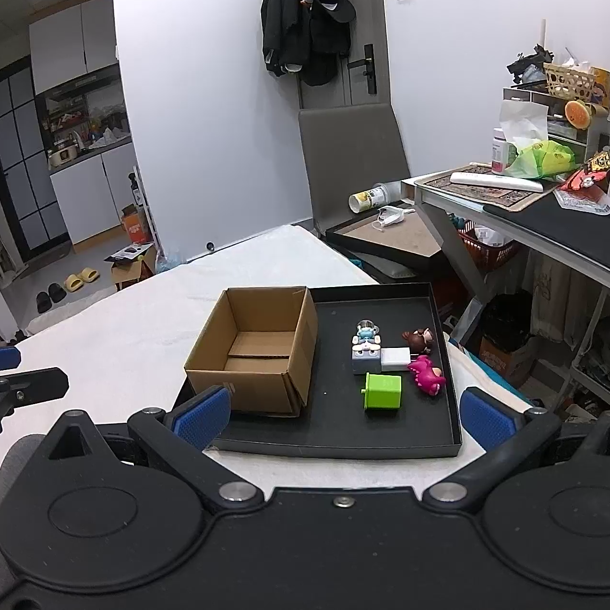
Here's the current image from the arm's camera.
(1) Judging by the image, how wide do you think the green cube is?
Solution: Roughly 2.1 inches.
(2) How far are the black tray near 334,426 and the white bed cover near 121,353 from each other?
Solution: Roughly 19.3 inches.
(3) From where the camera stands, is the black tray near 334,426 or the white bed cover closer?
Solution: The black tray.
(4) distance from camera to the green cube?
Solution: Roughly 18.3 inches.
